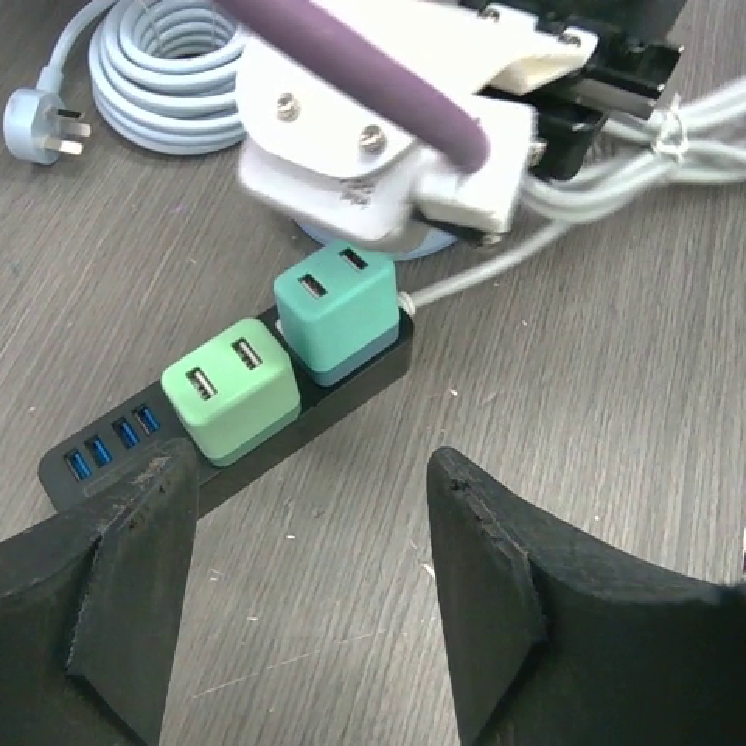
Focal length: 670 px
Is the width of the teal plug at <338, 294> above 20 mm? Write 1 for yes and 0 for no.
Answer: 1
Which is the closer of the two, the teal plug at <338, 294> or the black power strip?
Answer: teal plug
